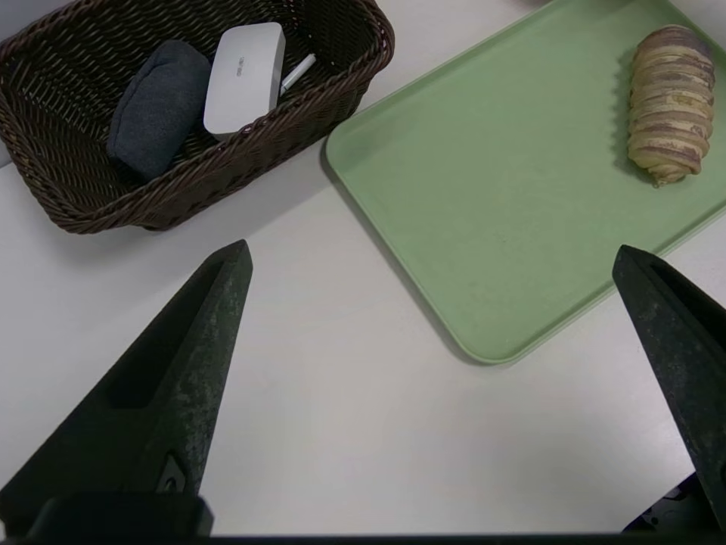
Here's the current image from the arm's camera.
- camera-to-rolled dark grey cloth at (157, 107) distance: 435 mm
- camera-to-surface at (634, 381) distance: 371 mm
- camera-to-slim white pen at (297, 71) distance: 478 mm
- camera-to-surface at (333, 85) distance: 380 mm
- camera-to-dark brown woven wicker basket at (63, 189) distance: 380 mm
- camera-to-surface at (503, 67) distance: 479 mm
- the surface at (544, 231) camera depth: 419 mm
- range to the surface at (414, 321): 409 mm
